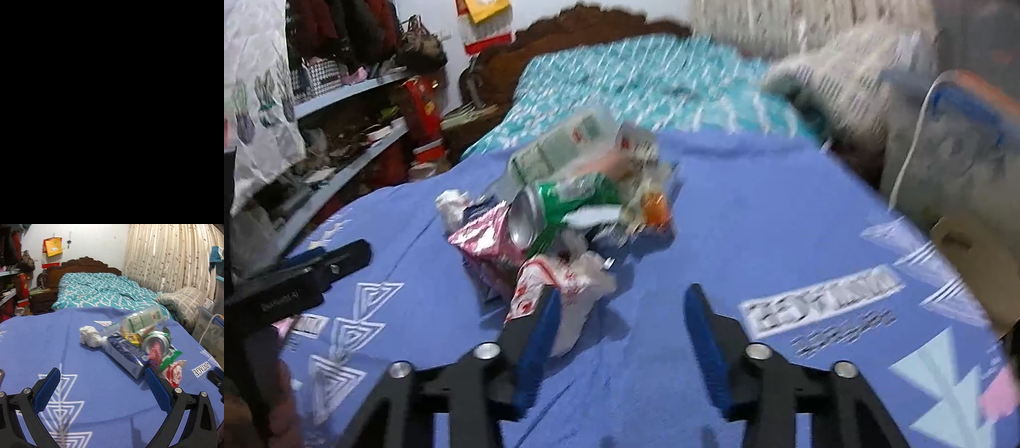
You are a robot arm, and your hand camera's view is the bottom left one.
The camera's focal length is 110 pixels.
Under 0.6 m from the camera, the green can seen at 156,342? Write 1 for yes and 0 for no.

1

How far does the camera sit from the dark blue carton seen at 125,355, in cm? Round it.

about 22 cm

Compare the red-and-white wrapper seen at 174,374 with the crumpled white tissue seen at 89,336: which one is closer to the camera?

the red-and-white wrapper

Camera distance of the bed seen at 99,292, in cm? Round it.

about 109 cm

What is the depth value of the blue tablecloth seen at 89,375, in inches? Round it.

about 8 in

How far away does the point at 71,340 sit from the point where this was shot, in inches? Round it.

about 12 in

